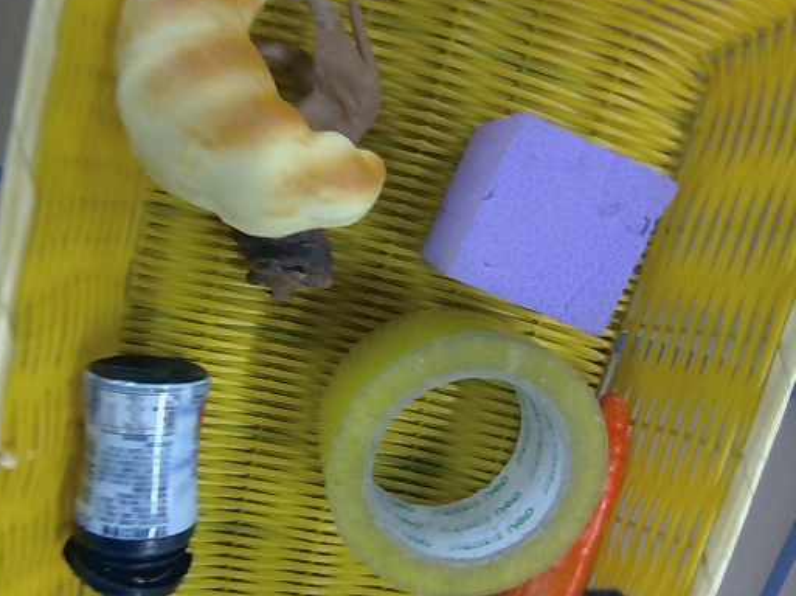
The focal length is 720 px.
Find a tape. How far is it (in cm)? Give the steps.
Pixel: (474, 547)
Opposite edges: (328, 388), (581, 527)
Span in pixels = √((581 − 328)² + (527 − 388)²) = 289 px
Physical span ≈ 11.5 cm
Depth = focal length × physical span / span in pixels = 720 × 11.5 / 289 = 28.7 cm
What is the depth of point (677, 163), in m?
0.31
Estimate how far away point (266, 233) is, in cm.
24.5
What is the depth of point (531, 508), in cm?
29.8
